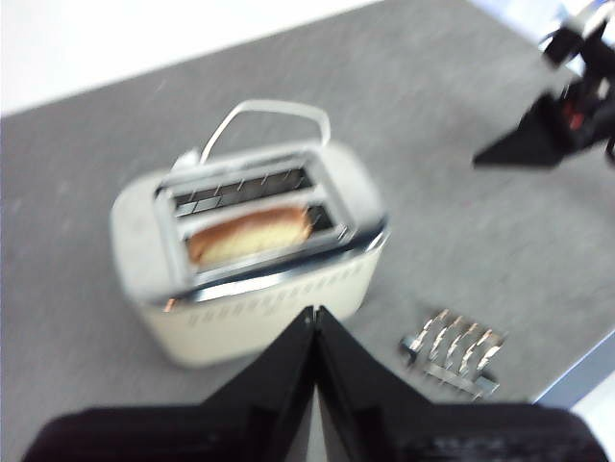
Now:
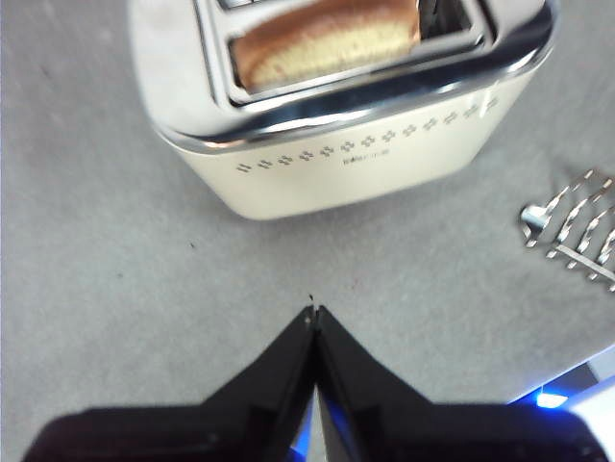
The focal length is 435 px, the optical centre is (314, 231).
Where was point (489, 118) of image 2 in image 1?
[359, 279]
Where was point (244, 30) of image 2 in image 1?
[195, 230]
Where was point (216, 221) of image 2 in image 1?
[158, 372]
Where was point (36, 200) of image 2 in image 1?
out of view
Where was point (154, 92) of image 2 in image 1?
[131, 272]
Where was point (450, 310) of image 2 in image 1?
hidden
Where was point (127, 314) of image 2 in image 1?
out of view
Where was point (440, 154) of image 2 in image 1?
[333, 303]
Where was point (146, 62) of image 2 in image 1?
[126, 252]
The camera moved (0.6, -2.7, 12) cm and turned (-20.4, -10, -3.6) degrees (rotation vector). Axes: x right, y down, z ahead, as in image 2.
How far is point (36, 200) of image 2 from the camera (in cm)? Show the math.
Match in image 1: out of view, so can't triangulate
Depth ≈ 43.8 cm
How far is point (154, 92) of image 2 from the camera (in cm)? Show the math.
Match in image 1: (131, 272)
Lens distortion: small
Corrected for the turn = (131, 272) rotated by (20.4, 10, 3.6) degrees = (214, 107)
Parallax in x = 214 − 154 = 60 px
Pixels from centre = 214 − 314 = -100 px
Depth = (focal length × move right − pixels from centre × move ahead) ÷ parallax = (435 × 0.6 − (-100) × 12) ÷ 60 = (261 − (-1200)) ÷ 60 = 1461 ÷ 60 = 24.4 cm
